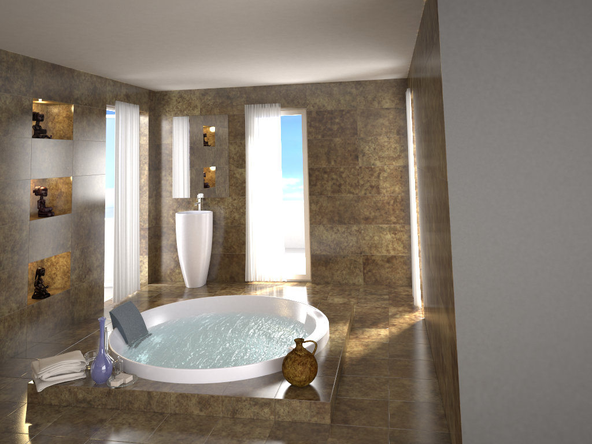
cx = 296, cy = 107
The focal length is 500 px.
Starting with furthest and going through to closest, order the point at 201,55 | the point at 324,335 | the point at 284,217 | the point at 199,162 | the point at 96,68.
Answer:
1. the point at 284,217
2. the point at 199,162
3. the point at 96,68
4. the point at 201,55
5. the point at 324,335

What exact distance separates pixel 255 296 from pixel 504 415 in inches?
121

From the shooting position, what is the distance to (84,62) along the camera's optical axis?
15.4 ft

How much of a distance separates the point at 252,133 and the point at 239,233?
4.22 feet

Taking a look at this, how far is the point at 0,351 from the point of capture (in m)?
3.93

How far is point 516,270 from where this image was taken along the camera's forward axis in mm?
2249

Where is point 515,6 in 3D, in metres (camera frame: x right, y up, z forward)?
(1.04, 0.47, 2.36)

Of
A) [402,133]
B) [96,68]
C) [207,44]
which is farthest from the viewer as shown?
[402,133]

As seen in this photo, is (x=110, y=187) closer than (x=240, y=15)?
No

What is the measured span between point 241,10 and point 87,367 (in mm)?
2692

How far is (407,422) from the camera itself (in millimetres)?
2914

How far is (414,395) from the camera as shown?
324 centimetres

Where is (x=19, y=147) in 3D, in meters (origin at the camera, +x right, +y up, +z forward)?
(-2.34, -0.34, 4.24)

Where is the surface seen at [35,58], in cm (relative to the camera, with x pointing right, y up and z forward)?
(-233, 43, 448)

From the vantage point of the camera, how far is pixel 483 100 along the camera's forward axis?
2345 mm

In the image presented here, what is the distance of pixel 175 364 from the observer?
362 cm

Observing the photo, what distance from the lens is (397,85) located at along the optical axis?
620 cm

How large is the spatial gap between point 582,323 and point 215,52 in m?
3.31

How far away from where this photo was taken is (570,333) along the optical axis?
7.17 ft

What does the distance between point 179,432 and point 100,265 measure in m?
2.83

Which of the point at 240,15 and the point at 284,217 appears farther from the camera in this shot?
the point at 284,217

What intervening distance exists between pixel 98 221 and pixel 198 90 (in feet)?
6.99
